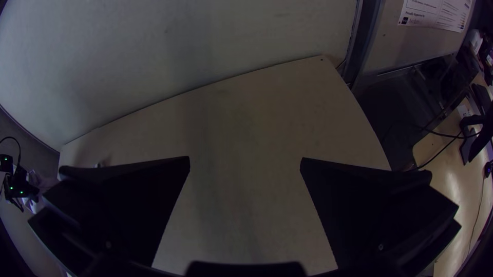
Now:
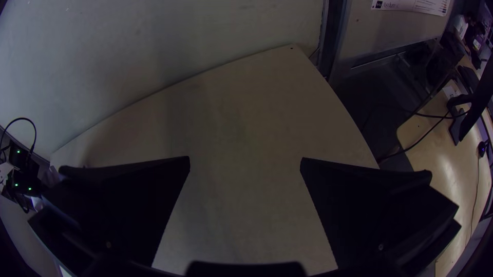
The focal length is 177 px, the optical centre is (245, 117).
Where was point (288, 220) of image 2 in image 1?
[312, 232]
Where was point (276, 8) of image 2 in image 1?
[310, 19]
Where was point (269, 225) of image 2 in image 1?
[293, 237]
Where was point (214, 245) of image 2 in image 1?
[237, 254]
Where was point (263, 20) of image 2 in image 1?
[297, 29]
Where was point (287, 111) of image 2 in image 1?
[318, 125]
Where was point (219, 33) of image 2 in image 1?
[252, 38]
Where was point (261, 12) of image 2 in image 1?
[296, 20]
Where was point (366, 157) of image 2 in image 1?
hidden
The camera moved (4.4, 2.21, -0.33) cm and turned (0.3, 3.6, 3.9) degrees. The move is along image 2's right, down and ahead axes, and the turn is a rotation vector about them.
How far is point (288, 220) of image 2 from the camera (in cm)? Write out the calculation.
Match in image 1: (312, 232)
Lens distortion: too large to triangulate
Depth by eye ≈ 26.2 cm
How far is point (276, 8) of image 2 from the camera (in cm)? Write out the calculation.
Match in image 1: (310, 19)
Lens distortion: too large to triangulate
Depth by eye ≈ 38.5 cm
